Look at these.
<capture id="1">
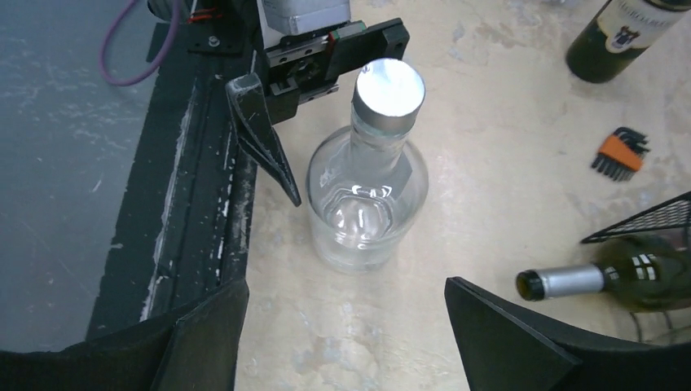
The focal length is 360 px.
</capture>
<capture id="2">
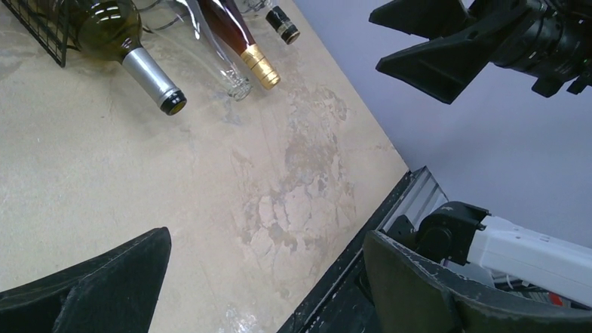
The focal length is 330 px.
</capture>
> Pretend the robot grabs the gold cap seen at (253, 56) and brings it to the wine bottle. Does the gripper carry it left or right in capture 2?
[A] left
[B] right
A
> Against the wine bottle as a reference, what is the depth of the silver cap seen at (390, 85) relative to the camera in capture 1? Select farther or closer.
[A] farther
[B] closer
B
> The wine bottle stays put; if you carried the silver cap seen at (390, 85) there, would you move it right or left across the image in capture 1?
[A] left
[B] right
B
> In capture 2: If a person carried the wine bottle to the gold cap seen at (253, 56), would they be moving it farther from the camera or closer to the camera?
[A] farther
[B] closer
A
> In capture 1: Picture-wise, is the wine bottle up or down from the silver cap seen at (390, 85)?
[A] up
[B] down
B
